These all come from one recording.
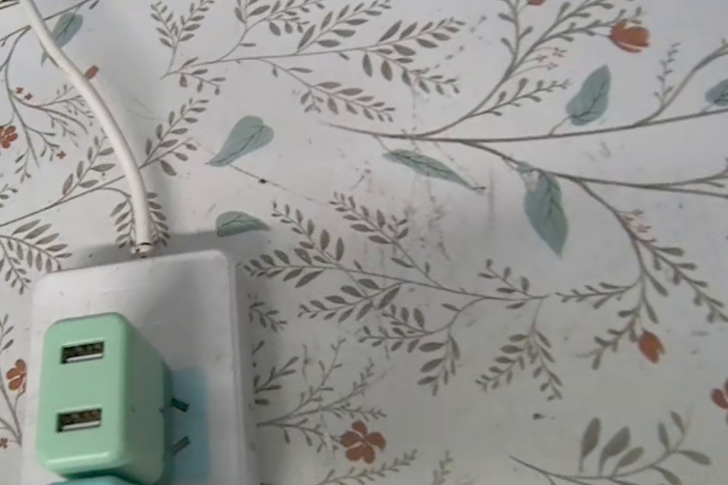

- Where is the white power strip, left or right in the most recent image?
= left
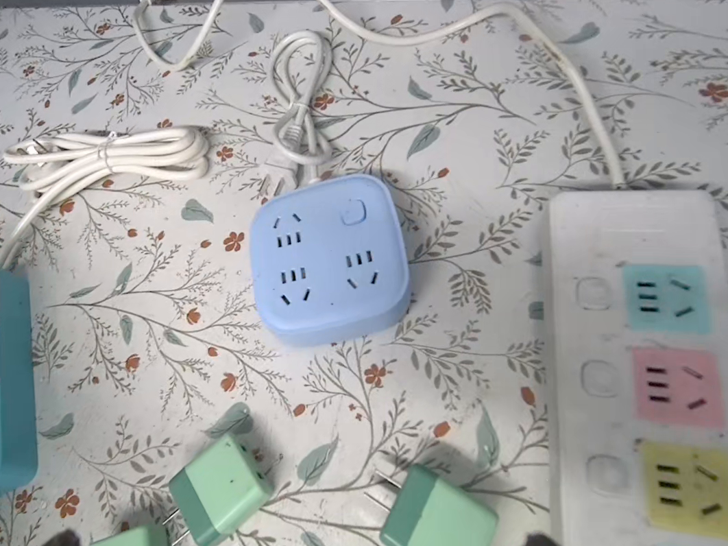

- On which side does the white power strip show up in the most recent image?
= right
